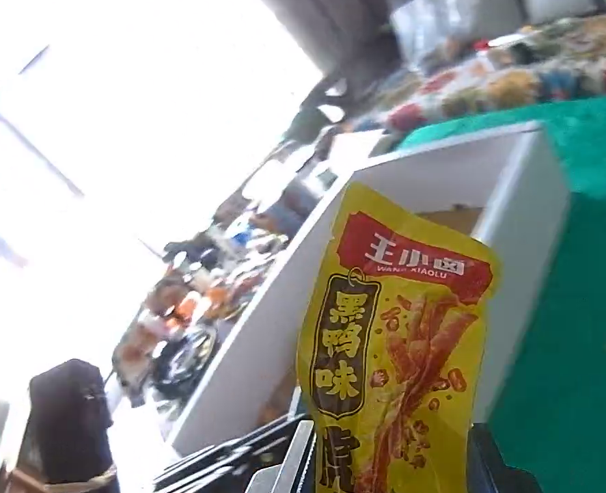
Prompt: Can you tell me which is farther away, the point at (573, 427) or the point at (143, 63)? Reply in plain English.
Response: The point at (143, 63) sits farther back.

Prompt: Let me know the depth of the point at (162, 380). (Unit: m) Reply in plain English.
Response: Maybe 0.86 m.

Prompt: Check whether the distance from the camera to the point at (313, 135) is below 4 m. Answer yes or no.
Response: yes

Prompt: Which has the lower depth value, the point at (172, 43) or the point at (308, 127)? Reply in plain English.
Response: The point at (308, 127) is closest.

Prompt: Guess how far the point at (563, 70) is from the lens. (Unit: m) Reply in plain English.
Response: 0.77 m, roughly.

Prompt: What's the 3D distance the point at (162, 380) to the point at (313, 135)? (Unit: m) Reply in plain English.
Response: Roughly 1.15 m.

